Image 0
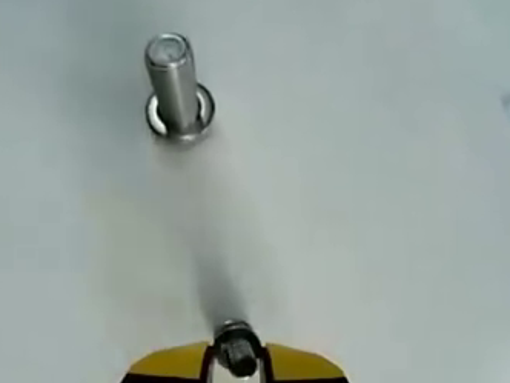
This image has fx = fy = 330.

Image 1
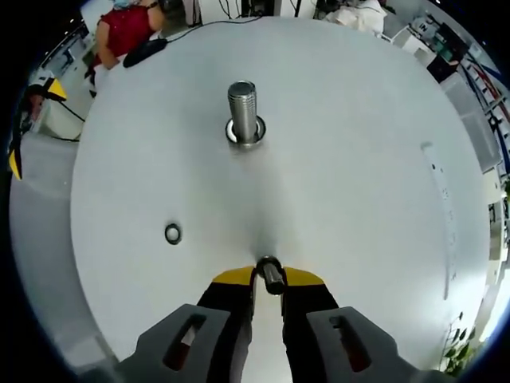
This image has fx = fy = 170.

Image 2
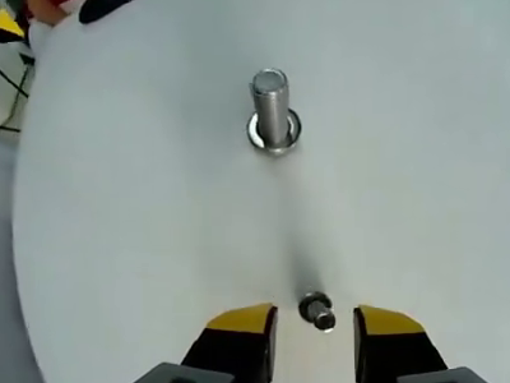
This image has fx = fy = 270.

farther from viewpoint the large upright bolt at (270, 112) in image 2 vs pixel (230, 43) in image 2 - pixel (230, 43) in image 2
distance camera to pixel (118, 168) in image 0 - 17cm
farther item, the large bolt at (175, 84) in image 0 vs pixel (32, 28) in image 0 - pixel (32, 28) in image 0
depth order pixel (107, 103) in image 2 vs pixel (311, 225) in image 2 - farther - pixel (107, 103) in image 2
